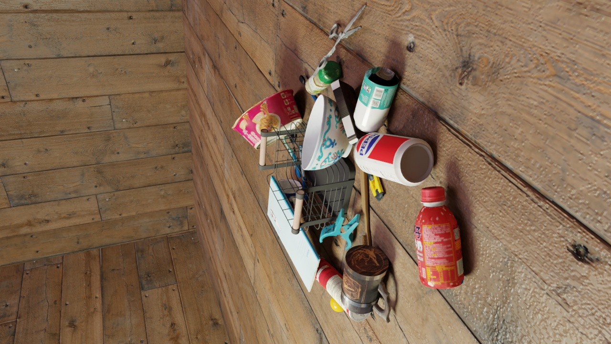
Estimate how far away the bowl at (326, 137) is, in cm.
82.8
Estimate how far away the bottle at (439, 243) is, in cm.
61.8
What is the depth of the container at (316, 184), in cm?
96.9
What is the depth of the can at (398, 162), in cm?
68.7
